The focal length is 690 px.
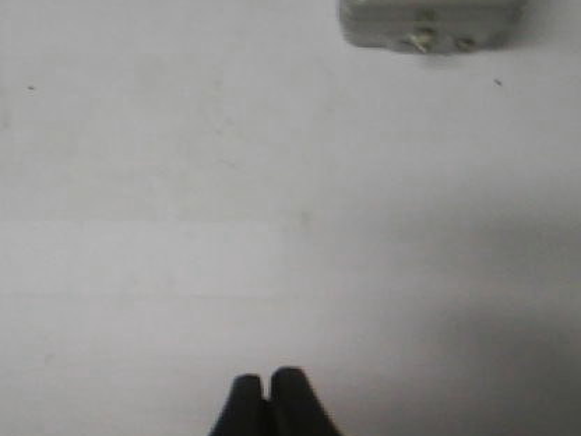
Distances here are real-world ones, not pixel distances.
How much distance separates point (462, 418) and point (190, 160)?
14.7 centimetres

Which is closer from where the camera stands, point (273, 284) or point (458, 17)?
point (458, 17)

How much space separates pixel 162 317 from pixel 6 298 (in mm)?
65

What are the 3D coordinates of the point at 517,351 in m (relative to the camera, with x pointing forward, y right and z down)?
(0.267, 0.087, 0.051)

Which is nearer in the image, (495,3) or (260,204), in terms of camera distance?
(495,3)

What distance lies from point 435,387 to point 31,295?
0.541ft

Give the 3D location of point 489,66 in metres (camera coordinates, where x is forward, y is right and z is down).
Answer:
(0.270, 0.076, -0.058)

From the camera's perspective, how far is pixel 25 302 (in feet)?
0.904

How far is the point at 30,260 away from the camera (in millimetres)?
276

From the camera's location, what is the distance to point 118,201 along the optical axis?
276mm

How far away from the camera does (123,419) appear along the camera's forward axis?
273 mm

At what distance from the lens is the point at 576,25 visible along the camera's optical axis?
269 mm

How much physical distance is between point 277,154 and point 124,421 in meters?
0.123

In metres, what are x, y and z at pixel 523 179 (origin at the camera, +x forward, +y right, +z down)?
(0.268, 0.089, -0.015)

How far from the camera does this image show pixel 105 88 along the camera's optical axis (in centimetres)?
27.7

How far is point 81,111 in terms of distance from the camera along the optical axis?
0.909ft

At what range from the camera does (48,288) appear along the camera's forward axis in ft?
0.904

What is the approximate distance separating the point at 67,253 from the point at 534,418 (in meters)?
0.194

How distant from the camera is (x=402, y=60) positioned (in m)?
0.272

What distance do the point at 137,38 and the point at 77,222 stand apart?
78 millimetres
